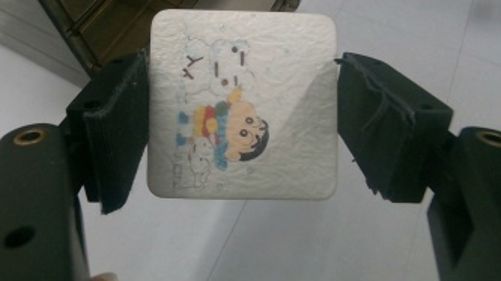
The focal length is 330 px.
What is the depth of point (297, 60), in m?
0.108
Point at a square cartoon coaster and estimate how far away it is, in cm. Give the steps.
Pixel: (241, 145)
Edges: (151, 104), (336, 104)
Apparent size = 336 - 151 = 185 px
Actual size ≈ 6.0 cm
Distance = focal length · actual size / apparent size = 330 · 6.0 / 185 = 10.7 cm
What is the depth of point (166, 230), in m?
0.188
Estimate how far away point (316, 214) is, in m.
0.190
